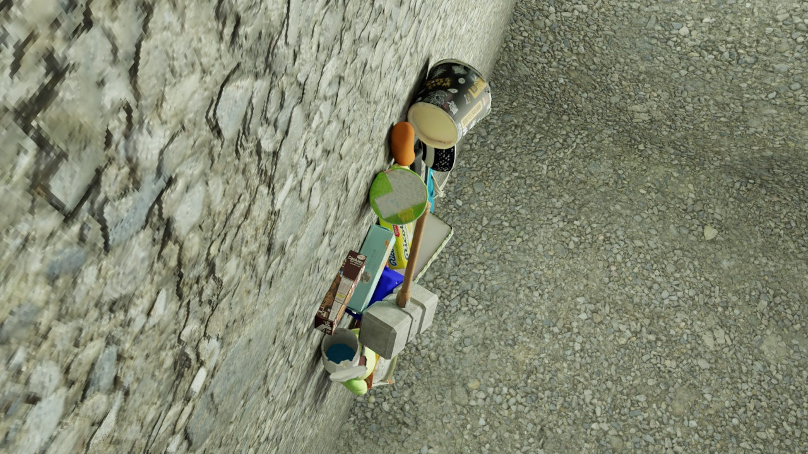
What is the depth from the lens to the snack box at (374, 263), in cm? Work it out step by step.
Edges: (385, 228), (351, 311)
Physical size across the line of sight ≈ 17.8 cm
Apparent size = √((385 − 351)² + (311 − 228)²) = 90 px
Focal length ≈ 580 px
Depth = focal length × physical size ÷ apparent size = 580 × 17.8 ÷ 90 = 114.7 cm
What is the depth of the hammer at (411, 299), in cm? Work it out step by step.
Edges: (428, 212), (360, 331)
Physical size across the line of sight ≈ 26.3 cm
Apparent size = √((428 − 360)² + (331 − 212)²) = 137 px
Depth = focal length × physical size ÷ apparent size = 580 × 26.3 ÷ 137 = 111.3 cm
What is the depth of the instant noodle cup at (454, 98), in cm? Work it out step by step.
Edges: (415, 133), (479, 72)
Physical size across the line of sight ≈ 16.2 cm
Apparent size = √((479 − 415)² + (133 − 72)²) = 88 px
Depth = focal length × physical size ÷ apparent size = 580 × 16.2 ÷ 88 = 106.8 cm
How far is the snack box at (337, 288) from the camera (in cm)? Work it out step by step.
Edges: (359, 252), (320, 331)
Physical size across the line of sight ≈ 15.0 cm
Apparent size = √((359 − 320)² + (331 − 252)²) = 88 px
Depth = focal length × physical size ÷ apparent size = 580 × 15.0 ÷ 88 = 98.9 cm
